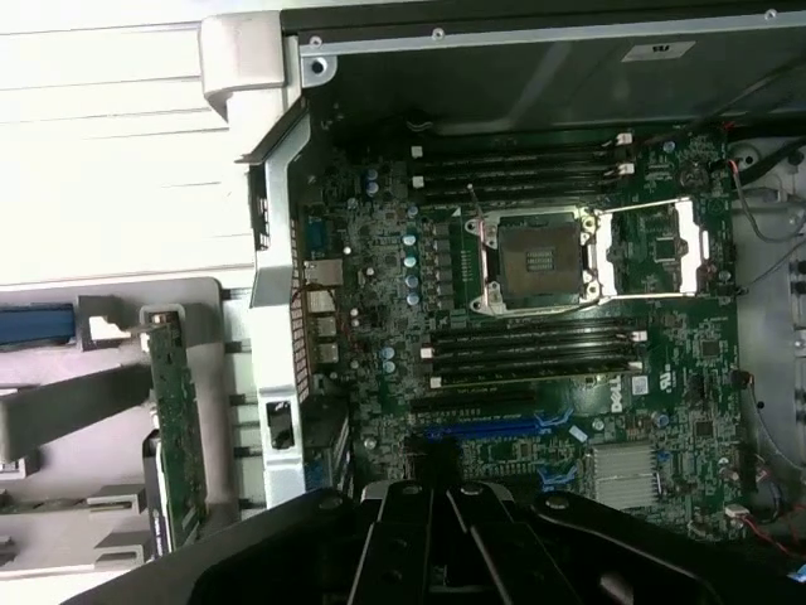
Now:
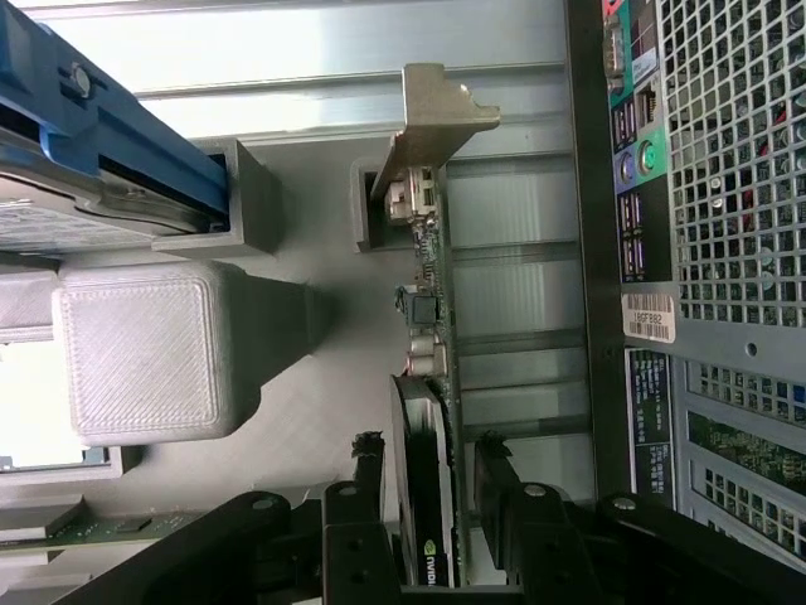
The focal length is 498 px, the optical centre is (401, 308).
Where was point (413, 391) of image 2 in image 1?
[153, 435]
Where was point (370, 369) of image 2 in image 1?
hidden
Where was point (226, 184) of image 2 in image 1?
[72, 319]
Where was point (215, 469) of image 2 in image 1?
[85, 473]
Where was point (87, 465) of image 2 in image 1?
[5, 471]
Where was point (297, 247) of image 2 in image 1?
[133, 341]
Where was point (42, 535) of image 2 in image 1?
out of view
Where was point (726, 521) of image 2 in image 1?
hidden
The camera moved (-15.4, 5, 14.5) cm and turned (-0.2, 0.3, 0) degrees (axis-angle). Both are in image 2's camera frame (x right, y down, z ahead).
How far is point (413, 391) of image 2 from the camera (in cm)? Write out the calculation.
Same point in image 1: (153, 435)
Lens distortion: small
With the camera's turn undone = (153, 435) rotated by (0.2, -0.3, 0) degrees = (150, 433)
Disparity in x = 150 - 413 = -263 px
Pixels from centre = 150 - 401 = -251 px
Depth = (focal length * move right - pixels from centre * move ahead) / disparity = (498 * (-15.4) - (-251) * 14.5) / (-263) = (-7669.2 - (-3639.5)) / (-263) = -4029.7 / (-263) = 15.3 cm
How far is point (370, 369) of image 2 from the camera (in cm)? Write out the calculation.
Same point in image 1: hidden, so can't triangulate
Depth ≈ 21.8 cm
